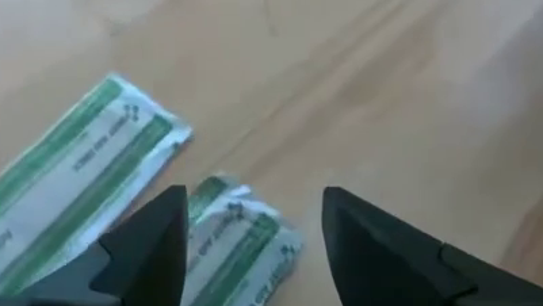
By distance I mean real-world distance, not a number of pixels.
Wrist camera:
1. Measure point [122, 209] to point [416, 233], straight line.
~7.1 centimeters
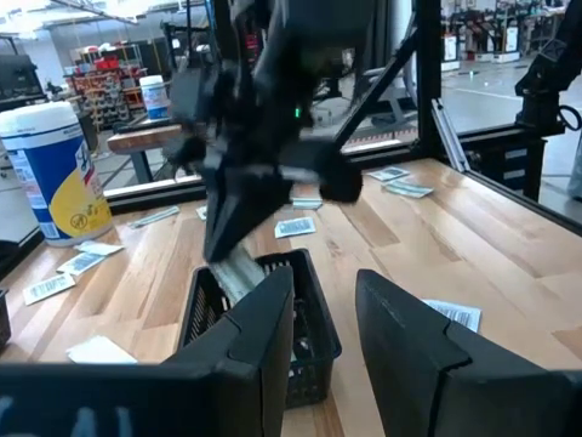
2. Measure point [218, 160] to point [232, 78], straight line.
~6.1 centimeters
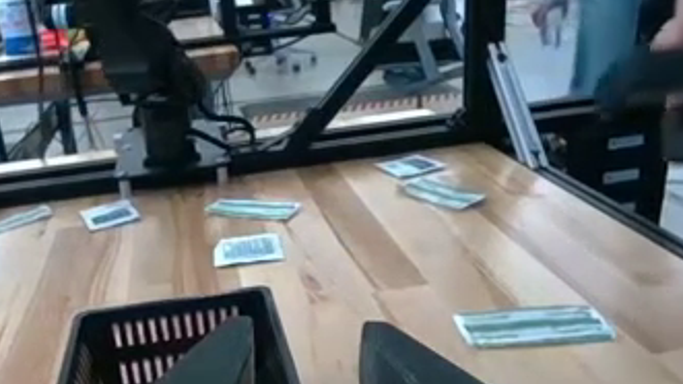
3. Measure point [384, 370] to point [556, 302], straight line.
~40.0 centimeters
